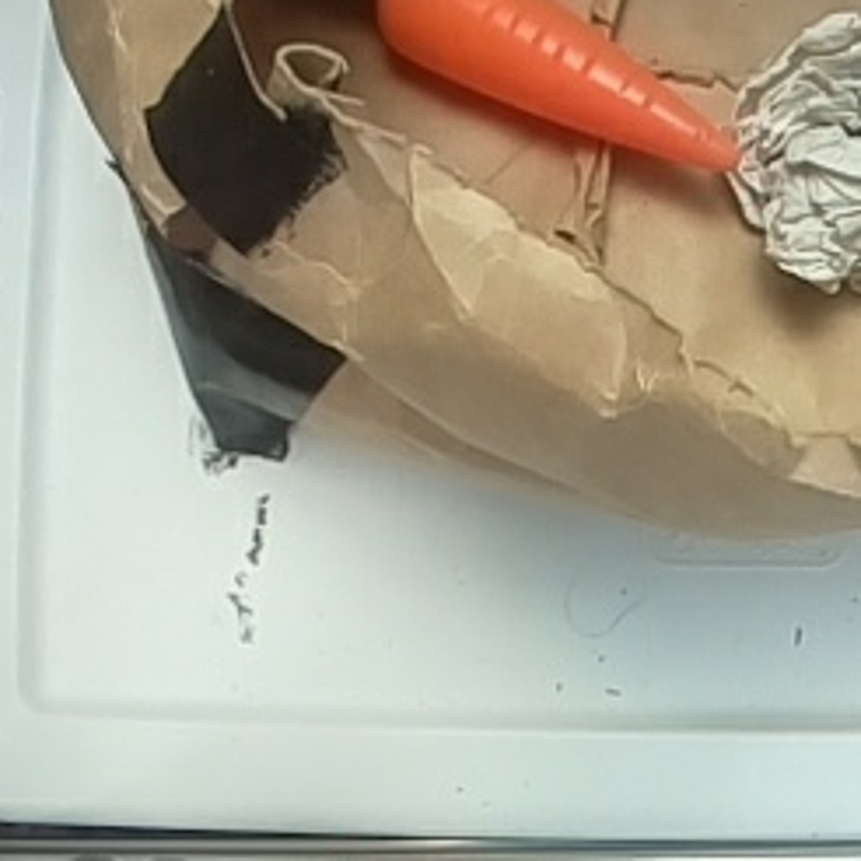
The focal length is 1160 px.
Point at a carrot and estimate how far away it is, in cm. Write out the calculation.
Location: (463, 19)
Edge pixels: (533, 114), (580, 20)
Size in pixels = √((580 − 533)² + (114 − 20)²) = 105 px
Real size ≈ 2.4 cm
Depth = focal length × real size ÷ size in pixels = 1160 × 2.4 ÷ 105 = 26.5 cm
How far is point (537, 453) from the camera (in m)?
0.18
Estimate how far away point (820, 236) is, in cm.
25.9
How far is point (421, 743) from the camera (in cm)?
28.2
